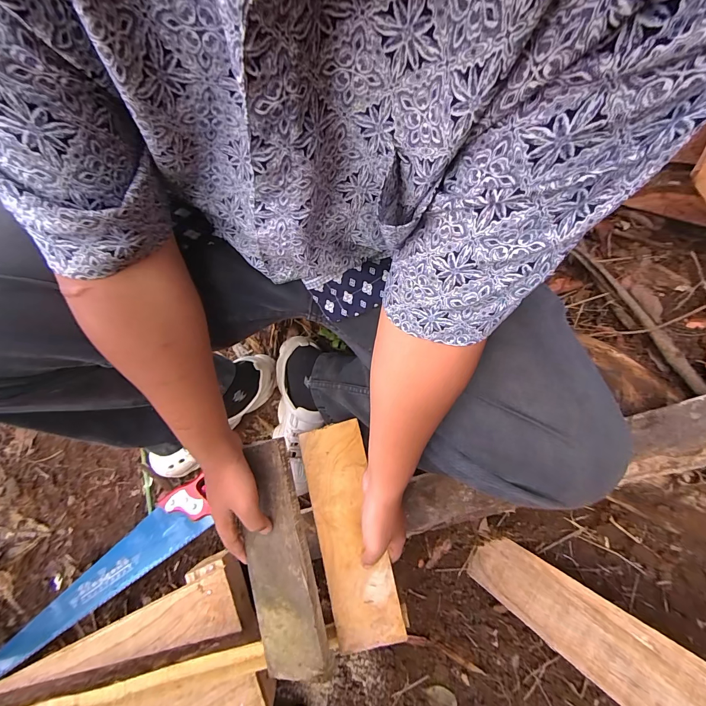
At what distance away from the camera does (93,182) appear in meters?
0.21

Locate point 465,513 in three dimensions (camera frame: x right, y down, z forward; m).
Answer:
(0.175, 0.250, 0.534)

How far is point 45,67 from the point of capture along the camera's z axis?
0.553 feet

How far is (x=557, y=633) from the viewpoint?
466 millimetres

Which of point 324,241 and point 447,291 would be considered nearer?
point 447,291

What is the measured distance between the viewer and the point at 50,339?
0.29 m

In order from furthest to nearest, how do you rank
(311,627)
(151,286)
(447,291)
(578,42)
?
(311,627) > (151,286) > (447,291) > (578,42)

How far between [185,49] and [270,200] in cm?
8.4

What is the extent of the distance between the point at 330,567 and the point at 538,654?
360 millimetres

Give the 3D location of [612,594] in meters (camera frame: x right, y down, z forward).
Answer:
(0.385, 0.360, 0.510)

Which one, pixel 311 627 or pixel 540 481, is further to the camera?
pixel 311 627

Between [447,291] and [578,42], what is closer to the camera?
[578,42]

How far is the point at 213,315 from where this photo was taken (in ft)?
1.20

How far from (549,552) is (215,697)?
0.54 metres

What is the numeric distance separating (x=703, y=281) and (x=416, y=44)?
2.205 feet

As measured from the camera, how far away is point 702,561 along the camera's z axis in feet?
1.56

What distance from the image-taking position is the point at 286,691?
23.14 inches

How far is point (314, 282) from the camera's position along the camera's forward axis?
350 mm

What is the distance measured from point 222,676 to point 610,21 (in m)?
0.67

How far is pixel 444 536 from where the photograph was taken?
0.61 meters

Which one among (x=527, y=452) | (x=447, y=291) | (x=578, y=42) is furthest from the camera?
(x=527, y=452)

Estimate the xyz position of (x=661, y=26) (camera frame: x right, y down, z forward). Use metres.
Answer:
(0.105, -0.111, 0.117)

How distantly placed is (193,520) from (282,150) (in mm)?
664
